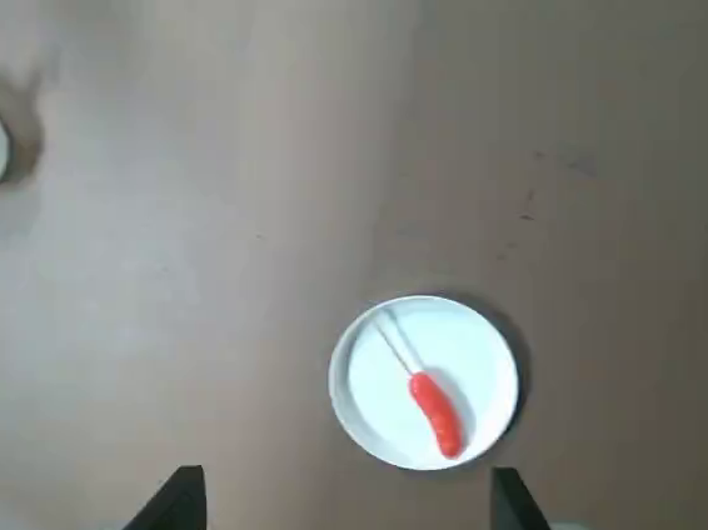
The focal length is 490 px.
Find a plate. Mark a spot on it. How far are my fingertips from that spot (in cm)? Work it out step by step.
Where the fingertips would meet: pixel (351, 471), depth ≈ 15.6 cm
Plate: pixel (449, 343), depth ≈ 47.6 cm
Ahead = object depth − fingertip depth = 47.6 − 15.6 = 32.0 cm
Right of the fingertips ≈ 7.9 cm
Down from the fingertips ≈ -1.4 cm
Straight-line distance = √(ahead² + right² + down²) = √(32.0² + 7.9² + (-1.4)²) = 33.0 cm
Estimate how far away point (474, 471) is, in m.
0.508
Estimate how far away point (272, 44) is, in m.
0.443
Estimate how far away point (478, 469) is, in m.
0.507
